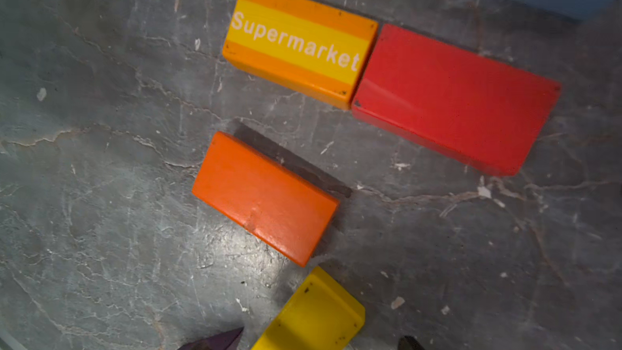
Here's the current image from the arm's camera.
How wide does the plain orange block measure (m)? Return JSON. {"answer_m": 0.029}
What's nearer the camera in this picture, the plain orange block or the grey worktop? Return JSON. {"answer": "plain orange block"}
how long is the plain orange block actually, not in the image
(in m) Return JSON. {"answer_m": 0.059}
